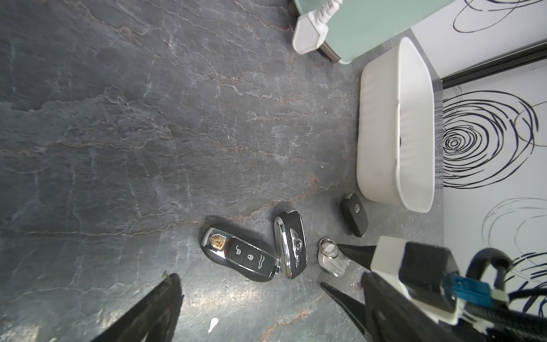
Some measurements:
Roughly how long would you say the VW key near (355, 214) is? 6.4 cm
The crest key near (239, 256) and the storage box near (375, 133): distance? 24.5 cm
